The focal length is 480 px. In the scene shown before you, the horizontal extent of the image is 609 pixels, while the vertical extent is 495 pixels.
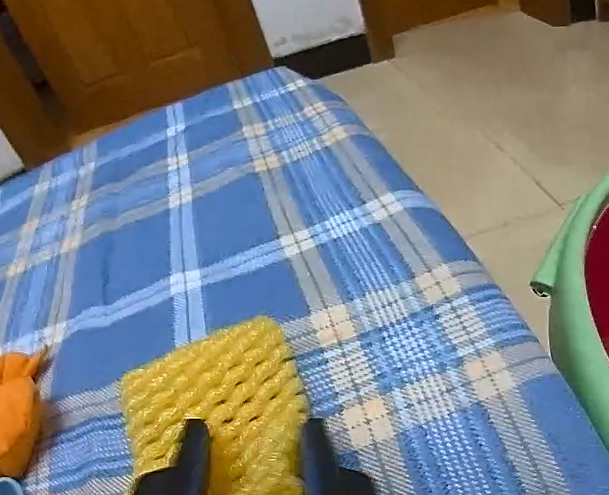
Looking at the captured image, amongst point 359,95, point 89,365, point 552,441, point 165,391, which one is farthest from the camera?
point 359,95

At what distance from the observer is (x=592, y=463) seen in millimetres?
95

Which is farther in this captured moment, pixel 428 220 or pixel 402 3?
pixel 402 3

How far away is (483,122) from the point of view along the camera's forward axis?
1.229 m

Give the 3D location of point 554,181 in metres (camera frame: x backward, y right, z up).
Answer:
(-0.994, 0.579, 0.167)

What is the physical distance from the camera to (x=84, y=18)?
62.30 inches

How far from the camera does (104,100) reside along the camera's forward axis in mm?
1829

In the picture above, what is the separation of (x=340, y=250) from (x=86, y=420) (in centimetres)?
10.6

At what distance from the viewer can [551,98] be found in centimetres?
126.3

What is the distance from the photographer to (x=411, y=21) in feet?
6.148

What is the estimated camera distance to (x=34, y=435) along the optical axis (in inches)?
5.39

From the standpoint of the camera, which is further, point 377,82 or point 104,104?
point 104,104

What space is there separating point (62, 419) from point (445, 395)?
0.126 metres

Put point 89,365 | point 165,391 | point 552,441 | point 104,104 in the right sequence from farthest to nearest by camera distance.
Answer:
point 104,104
point 89,365
point 165,391
point 552,441

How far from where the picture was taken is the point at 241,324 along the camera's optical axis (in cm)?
14.3

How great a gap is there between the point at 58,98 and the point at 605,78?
83.20 inches

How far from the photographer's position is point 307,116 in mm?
253

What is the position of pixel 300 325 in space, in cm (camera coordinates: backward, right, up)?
(-14.8, -0.1, -2.4)

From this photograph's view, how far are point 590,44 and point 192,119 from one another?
6.200ft

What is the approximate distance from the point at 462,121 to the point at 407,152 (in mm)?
218

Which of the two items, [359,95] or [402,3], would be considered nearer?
[359,95]

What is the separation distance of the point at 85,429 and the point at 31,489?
0.029 metres

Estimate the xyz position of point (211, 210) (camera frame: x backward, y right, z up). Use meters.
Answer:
(-0.207, -0.040, 0.017)
